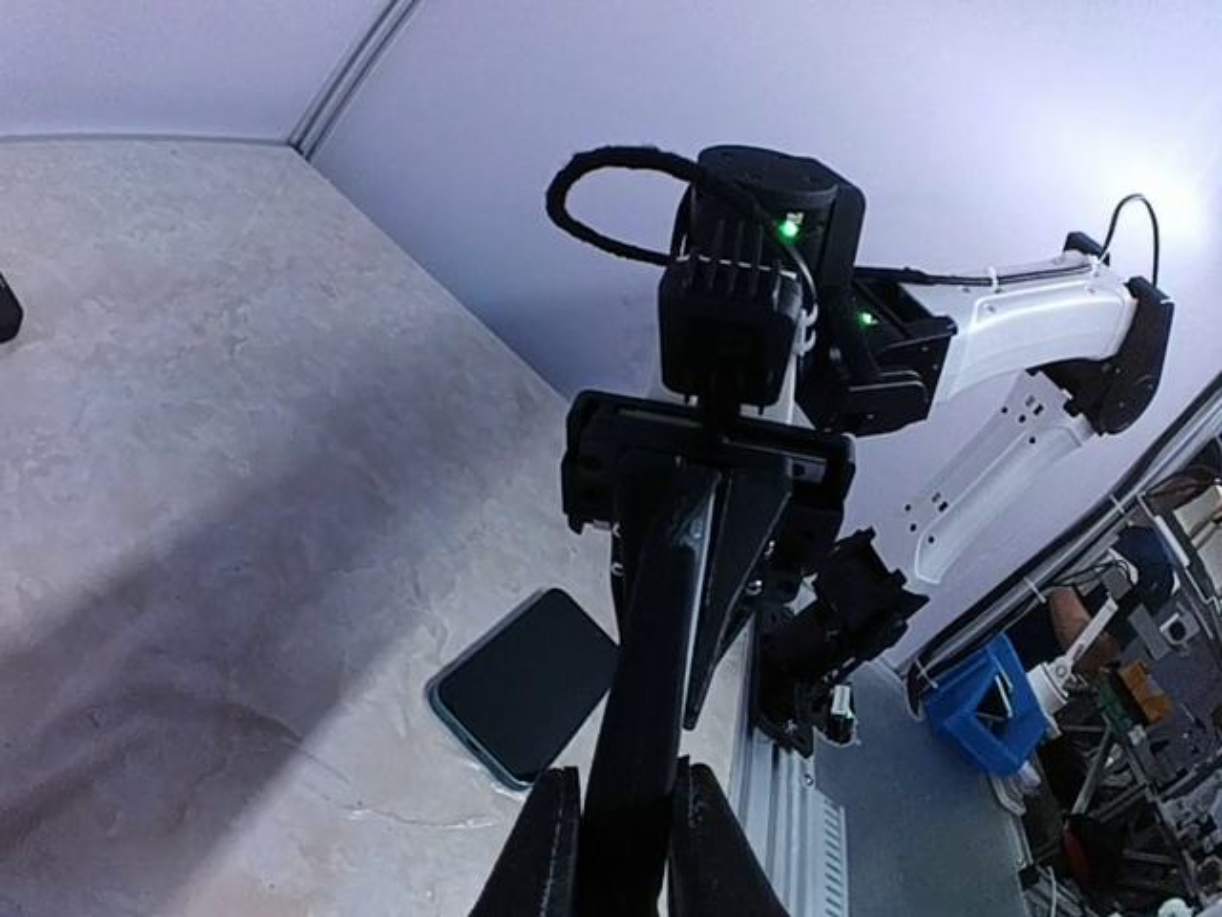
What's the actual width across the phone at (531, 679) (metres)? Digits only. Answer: 0.074
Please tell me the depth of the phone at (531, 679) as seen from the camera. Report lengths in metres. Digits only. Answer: 0.362
